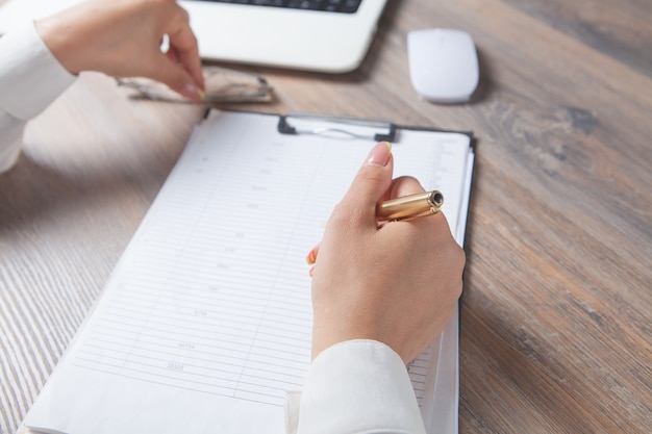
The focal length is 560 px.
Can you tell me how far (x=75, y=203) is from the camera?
1.99 feet

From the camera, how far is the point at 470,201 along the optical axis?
57cm

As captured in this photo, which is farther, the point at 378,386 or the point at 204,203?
the point at 204,203

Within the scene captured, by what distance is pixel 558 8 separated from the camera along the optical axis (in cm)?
79

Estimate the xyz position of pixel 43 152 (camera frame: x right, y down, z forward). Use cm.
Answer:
(-34, -8, 67)

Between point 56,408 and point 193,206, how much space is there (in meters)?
0.23

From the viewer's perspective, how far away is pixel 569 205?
0.56 meters

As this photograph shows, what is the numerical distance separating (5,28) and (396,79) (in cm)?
55

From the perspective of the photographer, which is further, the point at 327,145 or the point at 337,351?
the point at 327,145

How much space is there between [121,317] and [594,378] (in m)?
0.40

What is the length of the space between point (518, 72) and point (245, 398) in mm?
518

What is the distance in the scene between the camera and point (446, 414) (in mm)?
425

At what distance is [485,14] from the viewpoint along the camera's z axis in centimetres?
79

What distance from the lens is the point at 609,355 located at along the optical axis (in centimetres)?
45

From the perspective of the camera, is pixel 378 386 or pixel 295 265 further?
pixel 295 265

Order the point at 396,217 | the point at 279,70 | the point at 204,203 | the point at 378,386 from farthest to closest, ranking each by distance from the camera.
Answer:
the point at 279,70
the point at 204,203
the point at 396,217
the point at 378,386

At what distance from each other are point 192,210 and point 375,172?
216 millimetres

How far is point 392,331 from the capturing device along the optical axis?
417 millimetres

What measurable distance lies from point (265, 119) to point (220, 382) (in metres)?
0.33

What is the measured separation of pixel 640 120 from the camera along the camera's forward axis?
633 millimetres

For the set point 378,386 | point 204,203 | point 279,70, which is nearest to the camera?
point 378,386

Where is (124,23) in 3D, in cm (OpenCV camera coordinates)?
(-23, -22, 63)

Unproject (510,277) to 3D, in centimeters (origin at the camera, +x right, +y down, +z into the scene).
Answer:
(17, 5, 51)
